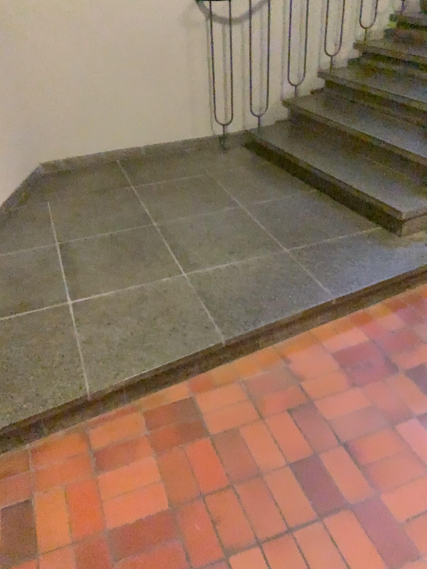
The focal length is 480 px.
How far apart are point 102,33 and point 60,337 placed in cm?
226

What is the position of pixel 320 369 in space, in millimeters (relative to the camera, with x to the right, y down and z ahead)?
(442, 372, 1952)

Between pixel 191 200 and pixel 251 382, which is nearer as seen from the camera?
pixel 251 382

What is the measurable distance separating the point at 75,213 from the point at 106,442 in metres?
1.65

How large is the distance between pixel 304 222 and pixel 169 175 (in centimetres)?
114

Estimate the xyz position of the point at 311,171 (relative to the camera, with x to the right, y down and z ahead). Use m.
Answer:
(0.61, -0.66, 2.94)

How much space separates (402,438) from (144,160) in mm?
2717

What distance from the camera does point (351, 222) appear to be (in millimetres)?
2670

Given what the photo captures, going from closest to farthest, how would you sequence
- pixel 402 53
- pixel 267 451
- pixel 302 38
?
pixel 267 451
pixel 402 53
pixel 302 38

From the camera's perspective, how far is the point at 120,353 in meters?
1.86

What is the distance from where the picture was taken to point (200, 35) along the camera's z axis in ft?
11.2

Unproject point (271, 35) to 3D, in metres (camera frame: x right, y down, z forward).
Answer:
(0.44, -1.83, 3.58)

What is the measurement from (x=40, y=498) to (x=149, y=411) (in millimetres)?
464

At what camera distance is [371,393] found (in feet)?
5.97

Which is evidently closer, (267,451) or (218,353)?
(267,451)

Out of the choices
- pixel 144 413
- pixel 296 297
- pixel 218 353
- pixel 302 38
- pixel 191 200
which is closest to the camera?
pixel 144 413

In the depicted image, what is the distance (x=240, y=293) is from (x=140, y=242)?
28.9 inches

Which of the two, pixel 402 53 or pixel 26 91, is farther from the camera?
pixel 402 53

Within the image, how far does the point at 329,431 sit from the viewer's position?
1.69 metres

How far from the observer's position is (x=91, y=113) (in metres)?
3.43

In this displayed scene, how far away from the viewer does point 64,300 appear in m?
2.18

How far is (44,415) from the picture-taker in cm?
168

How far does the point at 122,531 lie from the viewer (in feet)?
4.70
